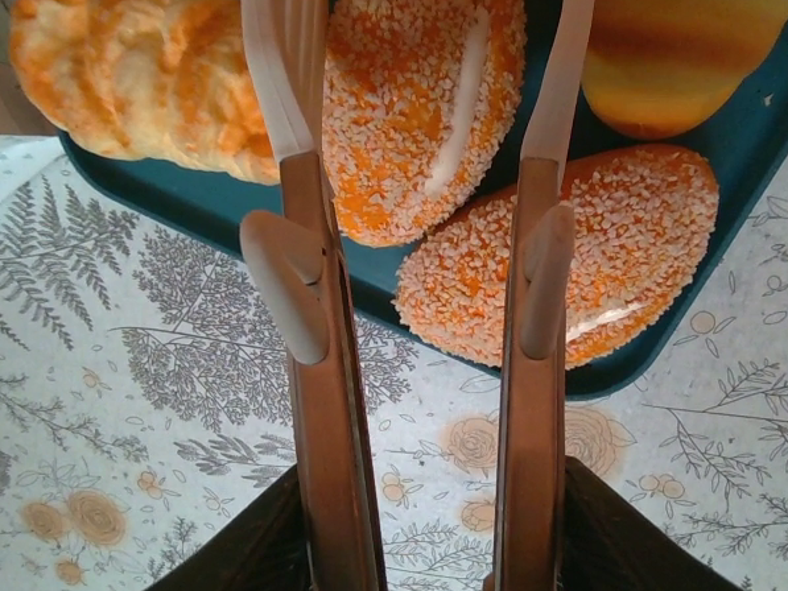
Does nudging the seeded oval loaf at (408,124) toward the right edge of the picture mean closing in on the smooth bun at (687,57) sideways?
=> yes
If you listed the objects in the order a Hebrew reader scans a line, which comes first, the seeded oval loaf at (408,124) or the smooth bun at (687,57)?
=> the smooth bun
